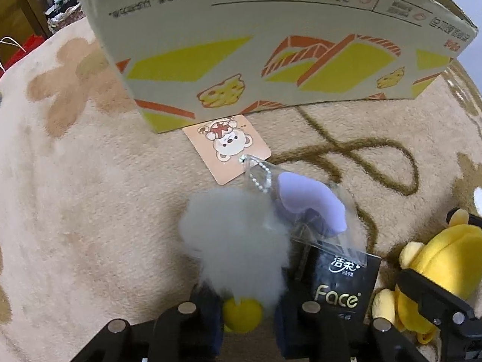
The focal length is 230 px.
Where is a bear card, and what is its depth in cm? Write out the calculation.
Pixel: (229, 146)
Edge pixels: (201, 159), (252, 125)
Span in the image = sqrt((252 - 201)^2 + (159 - 125)^2) = 61 px
True span: about 4.0 cm
Distance from the camera = focal length * true span / span in the image = 230 * 4.0 / 61 = 15.1 cm
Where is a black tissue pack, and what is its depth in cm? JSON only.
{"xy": [342, 286], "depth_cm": 11.2}
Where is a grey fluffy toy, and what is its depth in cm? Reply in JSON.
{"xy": [233, 244], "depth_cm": 9.3}
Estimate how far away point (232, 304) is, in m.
0.085
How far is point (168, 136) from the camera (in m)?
0.142
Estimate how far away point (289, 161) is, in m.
0.146
